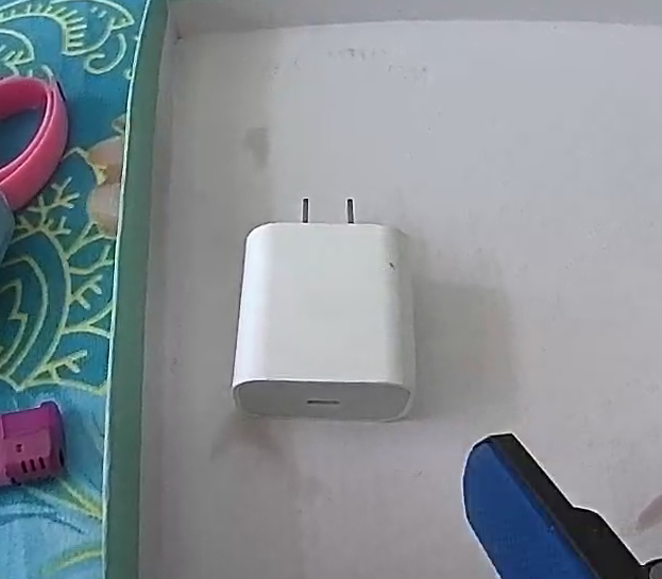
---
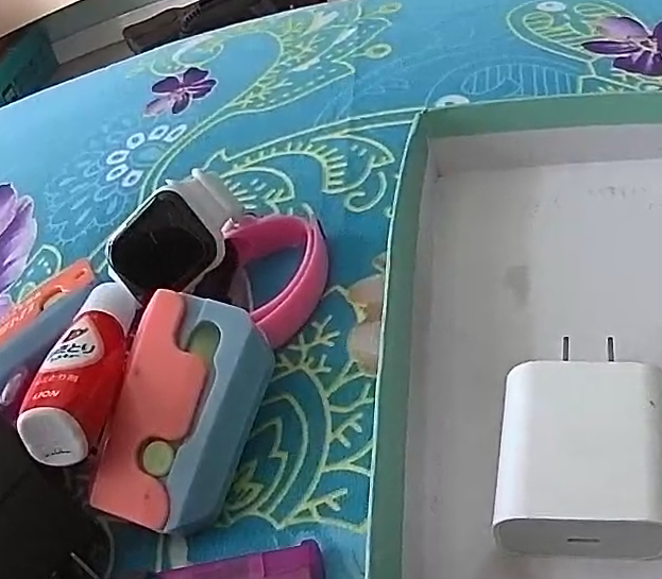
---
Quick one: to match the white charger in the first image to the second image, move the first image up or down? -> down
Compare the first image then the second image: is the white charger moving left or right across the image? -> right
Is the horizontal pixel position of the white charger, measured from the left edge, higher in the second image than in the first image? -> yes
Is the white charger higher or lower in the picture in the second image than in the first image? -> lower
